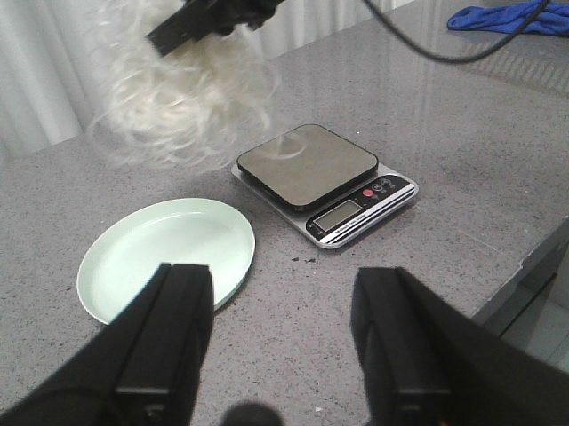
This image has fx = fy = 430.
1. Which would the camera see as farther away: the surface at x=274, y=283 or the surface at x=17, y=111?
the surface at x=17, y=111
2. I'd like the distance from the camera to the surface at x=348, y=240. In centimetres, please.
45.8cm
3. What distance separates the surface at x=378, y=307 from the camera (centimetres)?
9.7cm
